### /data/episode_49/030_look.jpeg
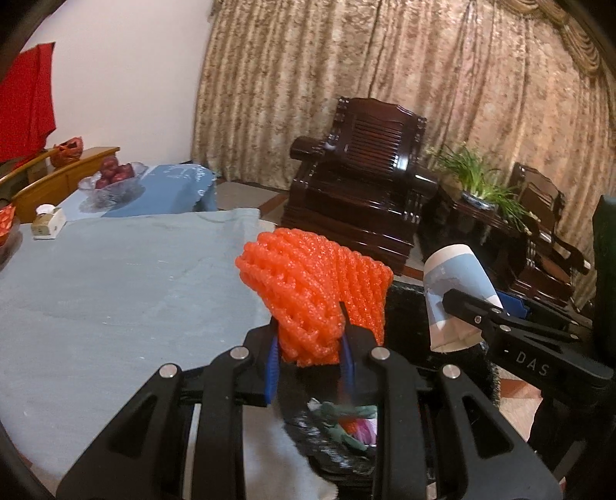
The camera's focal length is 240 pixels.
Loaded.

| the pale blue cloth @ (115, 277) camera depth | 0.32 m |
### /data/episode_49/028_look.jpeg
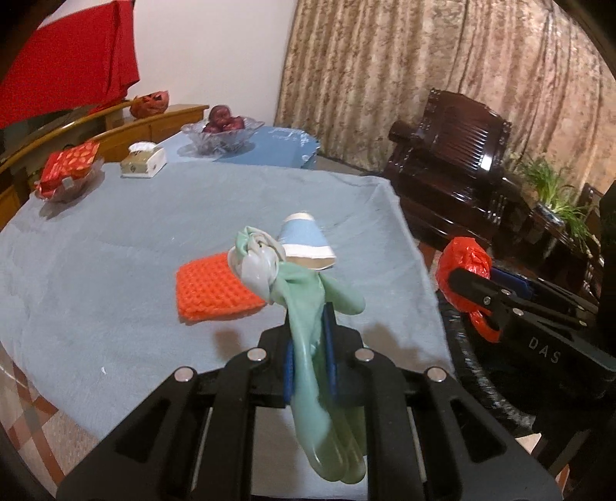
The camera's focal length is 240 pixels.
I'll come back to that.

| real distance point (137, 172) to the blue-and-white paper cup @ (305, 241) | 0.52 m |
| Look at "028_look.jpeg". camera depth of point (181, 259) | 0.31 m |
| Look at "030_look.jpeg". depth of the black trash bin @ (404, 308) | 0.39 m |
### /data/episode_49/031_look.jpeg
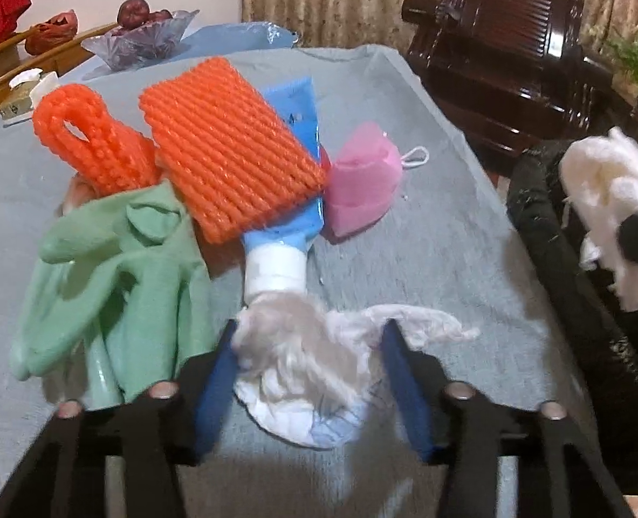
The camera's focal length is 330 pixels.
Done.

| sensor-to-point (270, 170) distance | 0.15 m |
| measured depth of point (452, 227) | 0.19 m |
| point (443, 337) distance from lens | 0.14 m |
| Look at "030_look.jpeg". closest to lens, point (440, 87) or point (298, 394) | point (298, 394) |
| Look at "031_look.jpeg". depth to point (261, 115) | 0.17 m |
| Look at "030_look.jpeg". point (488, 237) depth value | 1.67 m |
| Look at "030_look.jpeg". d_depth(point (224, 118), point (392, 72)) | 0.62 m |
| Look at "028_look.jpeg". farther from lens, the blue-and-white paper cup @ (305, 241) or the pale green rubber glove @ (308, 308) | the blue-and-white paper cup |
